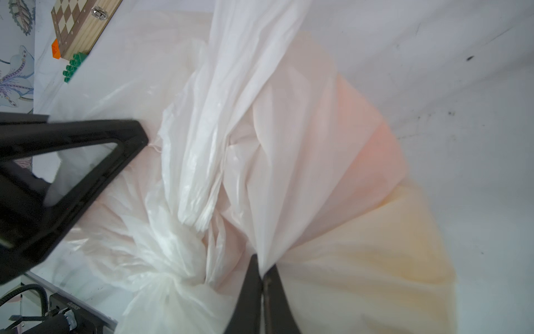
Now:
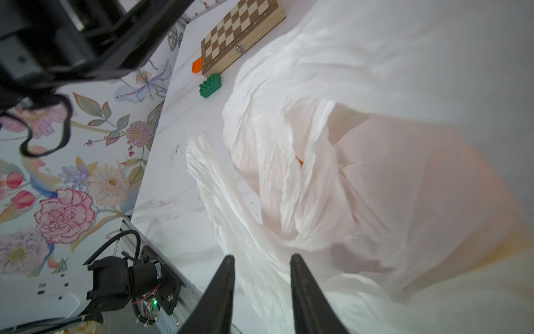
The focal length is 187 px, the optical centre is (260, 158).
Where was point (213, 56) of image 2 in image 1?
[68, 29]
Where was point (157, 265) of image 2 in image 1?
[67, 313]
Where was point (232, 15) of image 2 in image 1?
out of view
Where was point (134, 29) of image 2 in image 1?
moved
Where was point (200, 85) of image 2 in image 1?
[64, 72]
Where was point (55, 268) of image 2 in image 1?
out of view
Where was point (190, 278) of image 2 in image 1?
[110, 315]
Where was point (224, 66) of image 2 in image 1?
[90, 40]
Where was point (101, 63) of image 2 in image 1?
moved
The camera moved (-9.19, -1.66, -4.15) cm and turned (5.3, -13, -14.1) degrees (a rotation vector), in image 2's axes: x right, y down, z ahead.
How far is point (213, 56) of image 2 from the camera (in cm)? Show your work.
In image 1: (68, 29)
Lens distortion: small, but non-square pixels can throw off triangulation
Depth ≈ 48.5 cm
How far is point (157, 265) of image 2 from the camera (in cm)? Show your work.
In image 1: (67, 313)
Lens distortion: small, but non-square pixels can throw off triangulation
Depth ≈ 46.2 cm
